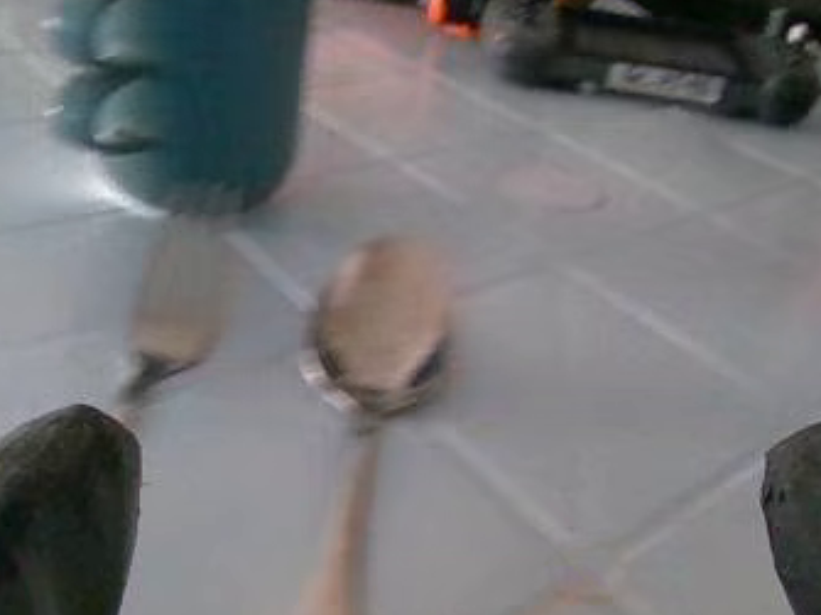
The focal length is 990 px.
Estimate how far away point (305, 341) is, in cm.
28.9
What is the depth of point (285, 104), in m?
0.339
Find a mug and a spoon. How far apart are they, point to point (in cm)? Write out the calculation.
Mug: at (182, 47), depth ~ 30.8 cm
Spoon: at (339, 532), depth ~ 21.9 cm
Difference across the image ~ 14.8 cm
Depth difference = 30.8 - 21.9 = 8.9 cm
Straight-line distance = sqrt(difference across the image**2 + depth difference**2) = sqrt(14.8**2 + 8.9**2) = 17.3 cm
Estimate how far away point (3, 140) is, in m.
0.400
